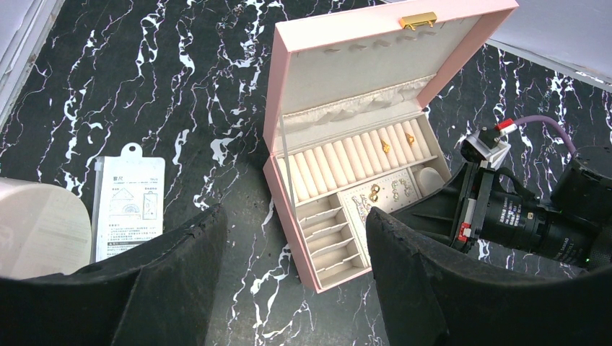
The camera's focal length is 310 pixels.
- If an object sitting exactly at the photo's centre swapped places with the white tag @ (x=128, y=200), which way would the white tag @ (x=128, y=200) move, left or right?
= right
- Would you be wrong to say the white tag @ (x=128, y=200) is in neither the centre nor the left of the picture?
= yes
